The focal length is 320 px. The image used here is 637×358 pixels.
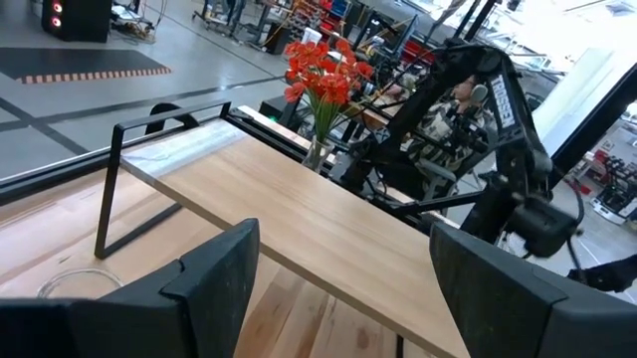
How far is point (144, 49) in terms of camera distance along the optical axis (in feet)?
10.99

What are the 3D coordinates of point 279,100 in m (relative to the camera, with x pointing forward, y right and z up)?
(2.406, -0.307, 0.601)

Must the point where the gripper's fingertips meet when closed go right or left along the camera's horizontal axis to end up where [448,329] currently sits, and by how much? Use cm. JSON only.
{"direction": "right", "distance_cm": 11.9}

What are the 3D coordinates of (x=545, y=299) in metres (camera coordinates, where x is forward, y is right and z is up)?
(0.061, 0.043, -0.023)

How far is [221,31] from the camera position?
5223 mm

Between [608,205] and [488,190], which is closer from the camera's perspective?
[488,190]

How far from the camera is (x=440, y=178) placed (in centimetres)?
166.9

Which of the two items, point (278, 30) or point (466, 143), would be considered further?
point (278, 30)

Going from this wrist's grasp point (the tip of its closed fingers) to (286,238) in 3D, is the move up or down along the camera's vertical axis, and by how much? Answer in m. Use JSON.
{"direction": "down", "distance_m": 0.039}

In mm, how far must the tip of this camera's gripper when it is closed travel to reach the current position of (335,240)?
261

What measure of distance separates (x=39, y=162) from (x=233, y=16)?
4400 mm

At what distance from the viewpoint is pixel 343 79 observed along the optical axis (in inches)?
20.18

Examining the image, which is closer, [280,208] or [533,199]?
[280,208]

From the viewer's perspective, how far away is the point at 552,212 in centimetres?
45.6

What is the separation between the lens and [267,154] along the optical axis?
47.2 centimetres

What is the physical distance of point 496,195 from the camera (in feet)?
1.64

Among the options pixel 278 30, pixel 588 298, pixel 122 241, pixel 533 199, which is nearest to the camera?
pixel 588 298

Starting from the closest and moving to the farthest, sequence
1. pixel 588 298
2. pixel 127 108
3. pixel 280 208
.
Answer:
pixel 588 298
pixel 280 208
pixel 127 108

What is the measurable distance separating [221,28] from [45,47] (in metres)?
3.10

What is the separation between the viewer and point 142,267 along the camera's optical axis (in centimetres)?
40.1

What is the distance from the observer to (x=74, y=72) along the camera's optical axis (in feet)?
7.72

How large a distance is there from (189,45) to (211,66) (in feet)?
1.93

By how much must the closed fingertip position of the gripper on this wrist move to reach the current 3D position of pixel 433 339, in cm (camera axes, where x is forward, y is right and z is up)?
(19.1, 9.6, -12.9)

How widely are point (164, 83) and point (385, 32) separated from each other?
2.19m

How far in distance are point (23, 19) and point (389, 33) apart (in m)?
3.23

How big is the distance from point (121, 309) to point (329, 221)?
35.2 cm

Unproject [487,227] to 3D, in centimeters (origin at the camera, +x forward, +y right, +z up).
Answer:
(51.5, 26.8, -7.3)
